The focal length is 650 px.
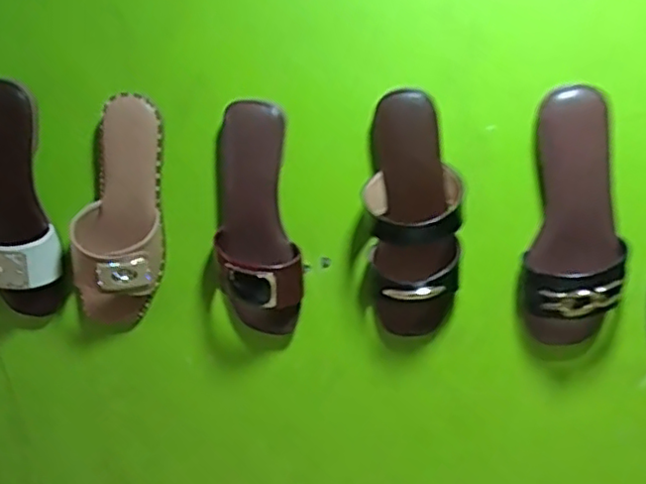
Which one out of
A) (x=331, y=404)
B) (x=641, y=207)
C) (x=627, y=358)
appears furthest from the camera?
(x=331, y=404)

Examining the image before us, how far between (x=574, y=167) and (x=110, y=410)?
0.584m

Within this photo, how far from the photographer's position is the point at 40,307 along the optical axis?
69.9 cm

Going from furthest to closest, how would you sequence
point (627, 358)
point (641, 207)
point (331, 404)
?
point (331, 404) → point (627, 358) → point (641, 207)

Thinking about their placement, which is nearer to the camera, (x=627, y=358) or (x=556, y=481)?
(x=627, y=358)

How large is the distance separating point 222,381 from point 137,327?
11.1 centimetres

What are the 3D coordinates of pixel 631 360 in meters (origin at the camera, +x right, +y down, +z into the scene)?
(0.311, 0.119, 0.654)

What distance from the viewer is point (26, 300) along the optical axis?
67.9 centimetres

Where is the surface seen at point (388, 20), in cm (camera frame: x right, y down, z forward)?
(5.9, -19.7, 57.8)

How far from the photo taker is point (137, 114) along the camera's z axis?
0.591 m

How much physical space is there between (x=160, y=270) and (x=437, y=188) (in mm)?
291

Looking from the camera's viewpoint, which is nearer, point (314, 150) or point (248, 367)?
point (314, 150)

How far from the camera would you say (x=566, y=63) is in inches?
22.75

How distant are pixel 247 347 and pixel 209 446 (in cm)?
15.5

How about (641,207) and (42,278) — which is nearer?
(641,207)

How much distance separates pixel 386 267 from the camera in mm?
615

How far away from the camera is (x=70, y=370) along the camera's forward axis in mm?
758

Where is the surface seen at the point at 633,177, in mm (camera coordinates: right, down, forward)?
(277, -58, 581)

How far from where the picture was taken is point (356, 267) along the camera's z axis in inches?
25.90

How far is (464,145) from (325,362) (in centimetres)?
27.2

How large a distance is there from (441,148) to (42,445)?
62.4cm

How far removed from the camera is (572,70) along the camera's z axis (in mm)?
577

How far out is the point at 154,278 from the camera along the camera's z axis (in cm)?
66.7
